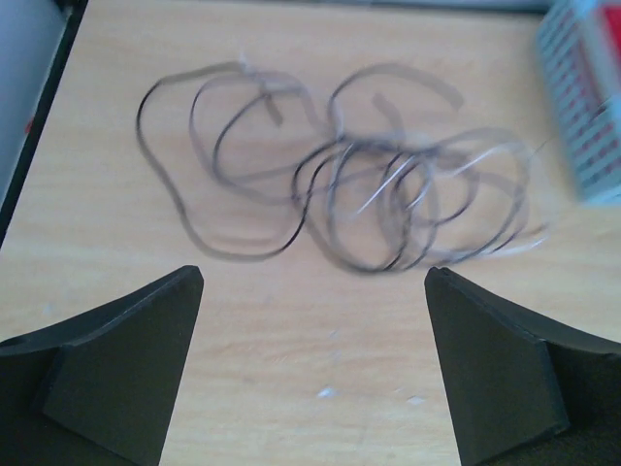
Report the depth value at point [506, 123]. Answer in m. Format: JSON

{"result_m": 0.366}

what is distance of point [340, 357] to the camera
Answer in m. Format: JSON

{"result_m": 0.297}

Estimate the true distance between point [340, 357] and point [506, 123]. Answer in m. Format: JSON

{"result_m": 0.272}

